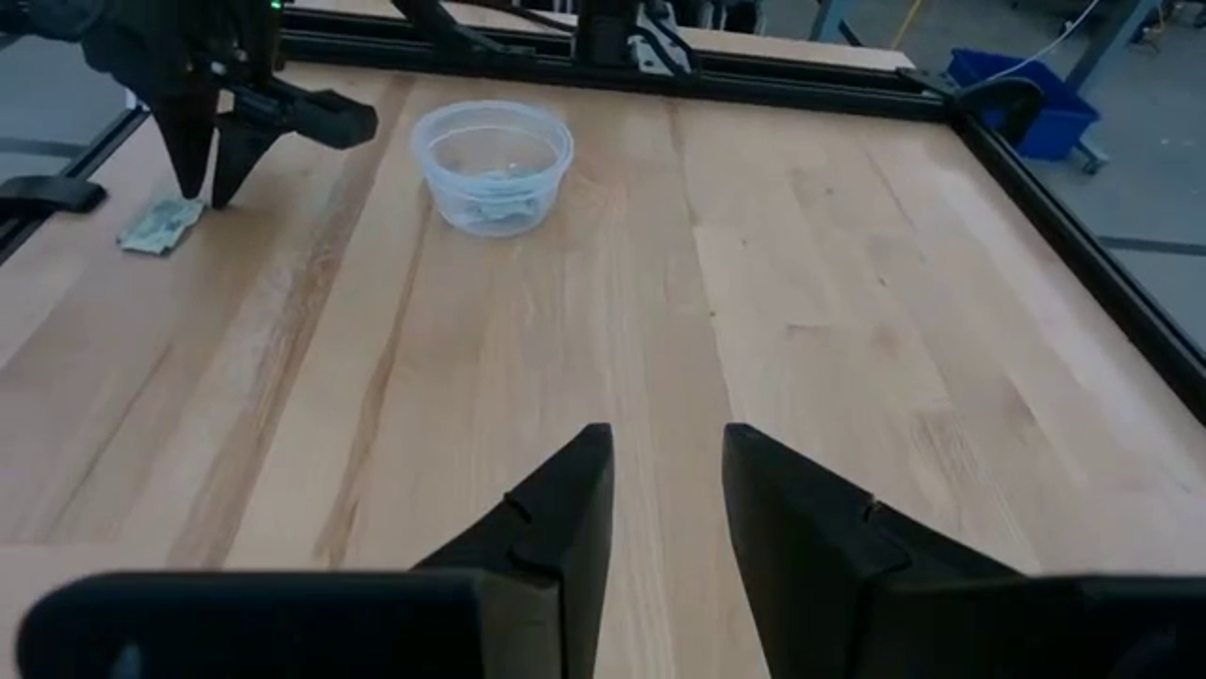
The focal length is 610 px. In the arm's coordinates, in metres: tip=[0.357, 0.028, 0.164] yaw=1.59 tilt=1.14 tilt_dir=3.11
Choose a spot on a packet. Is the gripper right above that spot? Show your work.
Packet: pixel (161, 227)
Where the gripper would land: below the picture
Gap right in the picture ≈ -0.280 m
Gap up in the picture ≈ 0.256 m
Picture right, in the arm's axes = (cos(yaw), sin(yaw)) = (cos(1.59), sin(1.59)) = (-0.019, 1.000)
Picture up, in the arm's axes = (-sin(yaw), cos(yaw)) = (-1.000, -0.019)
Move = gap right · picture right + gap up · picture up = -0.280 · (-0.019, 1.000) + 0.256 · (-1.000, -0.019) = (-0.251, -0.285) m
Goal = tip + move = (0.357, 0.028) + (-0.251, -0.285) = (0.106, -0.257) m
Length of the move = √((-0.251)² + (-0.285)²) = 0.380 m
Lined up (within 0.02 m)? 0.380 ≥ 0.02, so no
